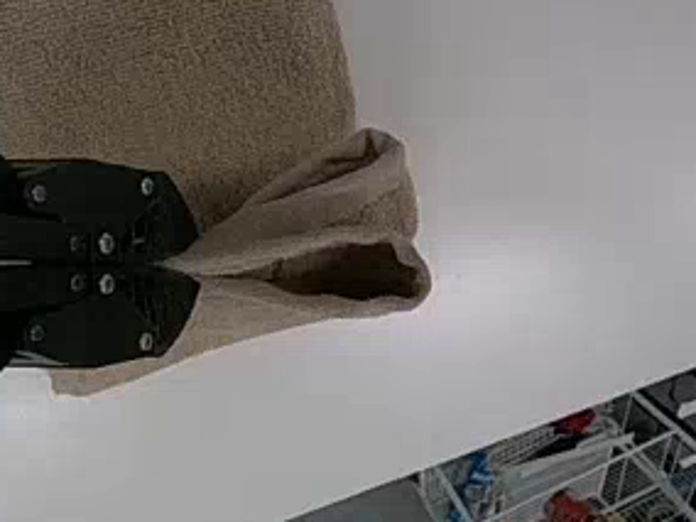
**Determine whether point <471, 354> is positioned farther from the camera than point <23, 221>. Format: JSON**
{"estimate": true}

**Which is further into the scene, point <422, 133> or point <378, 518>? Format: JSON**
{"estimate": "point <378, 518>"}

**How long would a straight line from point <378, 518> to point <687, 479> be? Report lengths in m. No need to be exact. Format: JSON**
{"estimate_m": 1.36}

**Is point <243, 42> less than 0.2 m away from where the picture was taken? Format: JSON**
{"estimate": false}

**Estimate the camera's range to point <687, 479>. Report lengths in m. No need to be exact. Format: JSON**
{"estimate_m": 2.15}

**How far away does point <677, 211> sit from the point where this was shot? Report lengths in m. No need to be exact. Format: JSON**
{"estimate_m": 0.41}

